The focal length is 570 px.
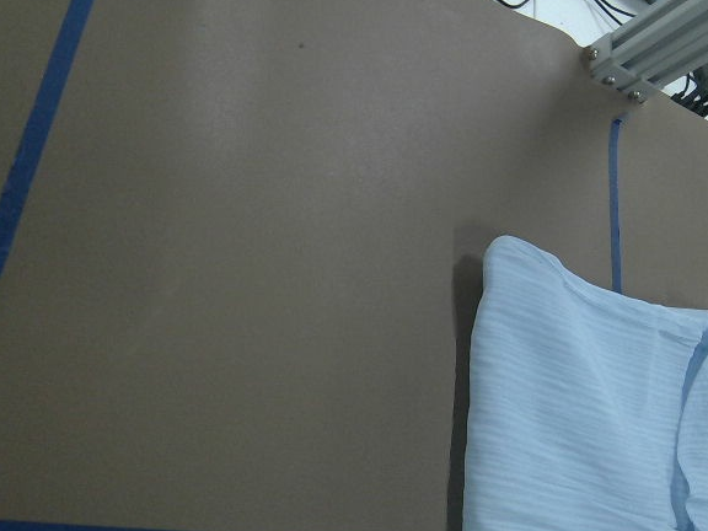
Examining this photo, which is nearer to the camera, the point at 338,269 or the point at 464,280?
the point at 338,269

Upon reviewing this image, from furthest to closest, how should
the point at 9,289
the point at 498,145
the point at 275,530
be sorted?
the point at 498,145
the point at 275,530
the point at 9,289

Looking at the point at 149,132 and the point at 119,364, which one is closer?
the point at 119,364

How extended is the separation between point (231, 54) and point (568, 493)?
0.338 meters

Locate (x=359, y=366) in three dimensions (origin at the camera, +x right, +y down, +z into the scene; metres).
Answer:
(0.003, 0.057, 0.321)

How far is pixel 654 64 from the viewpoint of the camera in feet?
1.512

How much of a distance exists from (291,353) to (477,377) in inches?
4.61

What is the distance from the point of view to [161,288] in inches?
11.14

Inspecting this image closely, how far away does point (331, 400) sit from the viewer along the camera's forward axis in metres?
0.308

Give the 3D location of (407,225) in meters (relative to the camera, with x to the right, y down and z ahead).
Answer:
(0.034, -0.025, 0.361)

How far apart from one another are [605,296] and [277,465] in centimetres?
26.7

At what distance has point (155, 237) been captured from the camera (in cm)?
28.8

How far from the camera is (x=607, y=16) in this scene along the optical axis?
71.9cm

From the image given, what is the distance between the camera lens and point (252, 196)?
318mm

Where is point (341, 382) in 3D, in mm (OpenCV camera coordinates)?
(-7, 64, 313)

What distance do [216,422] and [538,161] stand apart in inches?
11.81

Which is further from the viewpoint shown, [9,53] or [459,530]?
[459,530]

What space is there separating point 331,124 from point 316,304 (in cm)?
11.5

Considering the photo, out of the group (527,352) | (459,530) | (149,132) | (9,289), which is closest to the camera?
(9,289)

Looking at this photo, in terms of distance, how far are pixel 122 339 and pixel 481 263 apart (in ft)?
0.745

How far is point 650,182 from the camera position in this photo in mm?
489

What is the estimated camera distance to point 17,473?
238 mm

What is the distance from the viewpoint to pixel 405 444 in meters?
0.321
